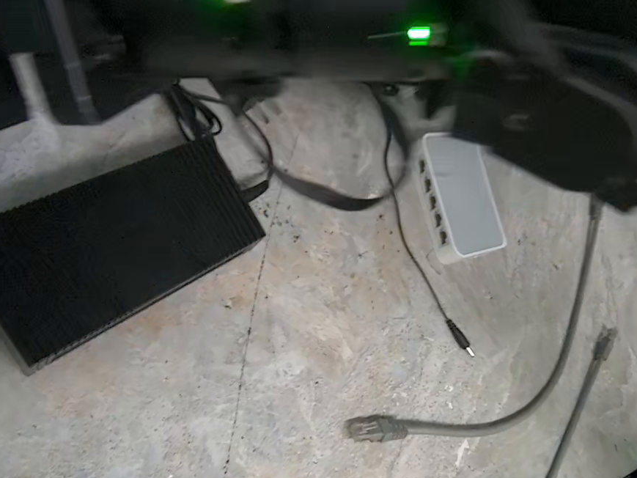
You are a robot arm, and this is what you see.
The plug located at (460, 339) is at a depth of 15.6 inches.
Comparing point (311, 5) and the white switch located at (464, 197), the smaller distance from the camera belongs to point (311, 5).
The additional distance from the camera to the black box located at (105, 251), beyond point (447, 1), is 5.1 inches.
